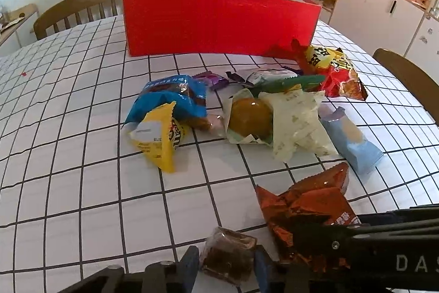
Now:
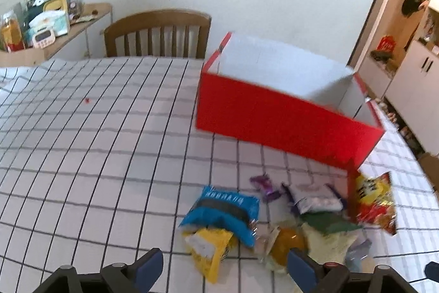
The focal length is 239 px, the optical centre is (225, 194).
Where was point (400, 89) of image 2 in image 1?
[342, 17]
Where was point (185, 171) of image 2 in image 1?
[123, 88]
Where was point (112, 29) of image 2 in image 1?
[40, 22]
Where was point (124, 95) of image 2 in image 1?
[58, 57]
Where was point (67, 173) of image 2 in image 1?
[10, 132]
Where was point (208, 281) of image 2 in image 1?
[165, 172]
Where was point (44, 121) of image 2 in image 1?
out of view
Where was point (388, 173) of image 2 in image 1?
[338, 49]
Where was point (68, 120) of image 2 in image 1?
[8, 95]
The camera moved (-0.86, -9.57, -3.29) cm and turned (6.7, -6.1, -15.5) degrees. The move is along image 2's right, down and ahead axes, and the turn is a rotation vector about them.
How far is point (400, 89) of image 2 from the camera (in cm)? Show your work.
In image 1: (342, 17)
Lens distortion: too large to triangulate
Estimated depth ~ 176.3 cm
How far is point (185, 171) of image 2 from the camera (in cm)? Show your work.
In image 1: (123, 88)
Lens distortion: too large to triangulate
Estimated depth ~ 31.5 cm
